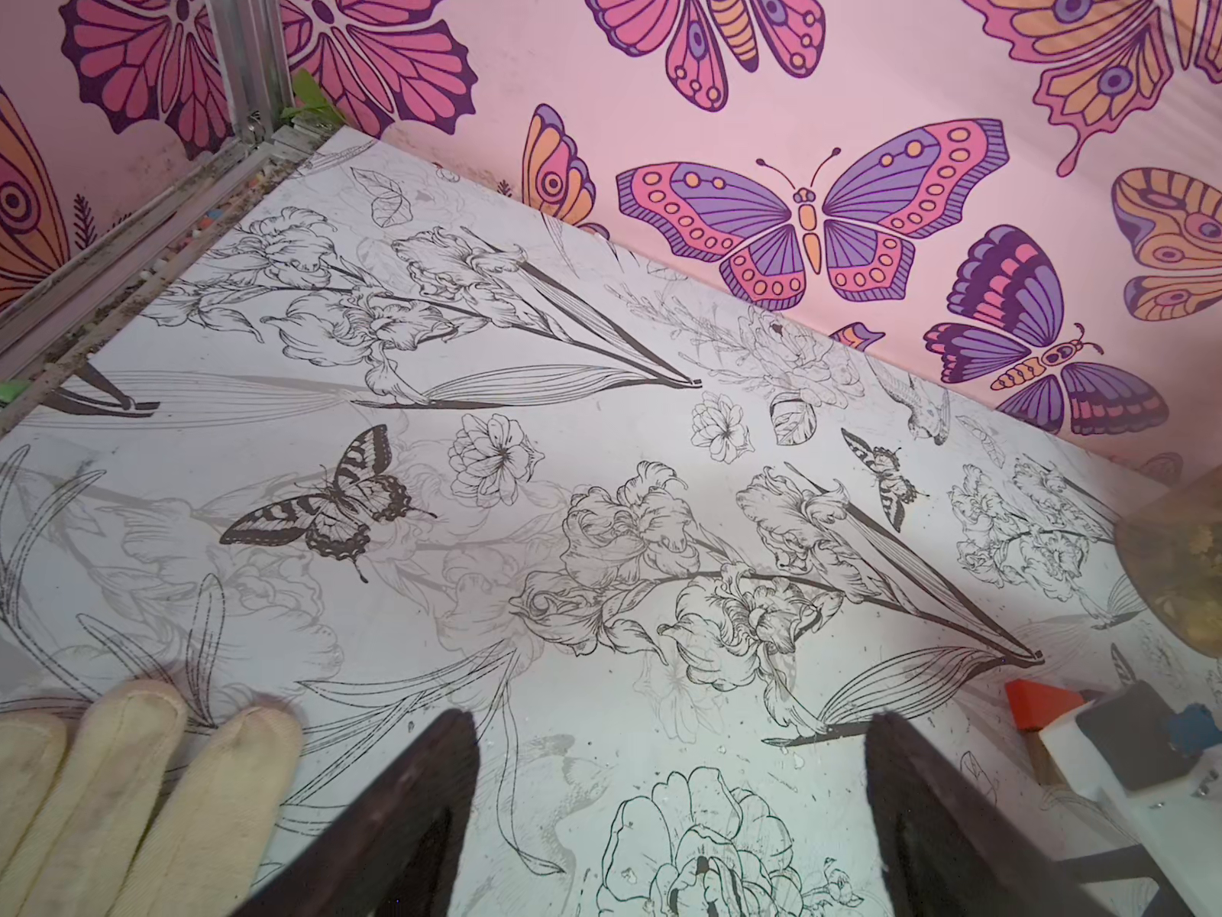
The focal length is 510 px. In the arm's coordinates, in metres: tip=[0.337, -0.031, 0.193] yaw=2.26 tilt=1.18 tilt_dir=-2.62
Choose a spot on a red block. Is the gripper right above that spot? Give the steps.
Red block: pixel (1038, 701)
Spot straight below the gripper: (517, 829)
Offset right in the image ≈ 0.350 m
Offset up in the image ≈ 0.079 m
Image right, in the arm's axes = (cos(yaw), sin(yaw)) = (cos(2.26), sin(2.26)) = (-0.636, 0.772)
Image up, in the arm's axes = (-sin(yaw), cos(yaw)) = (-0.772, -0.636)
Move = offset right × image right + offset up × image up = 0.350 × (-0.636, 0.772) + 0.079 × (-0.772, -0.636) = (-0.284, 0.220) m
Target = tip + move = (0.337, -0.031) + (-0.284, 0.220) = (0.053, 0.189) m
Length of the move = √((-0.284)² + 0.220²) = 0.359 m
Lined up (within 0.02 m)? 0.359 ≥ 0.02, so no
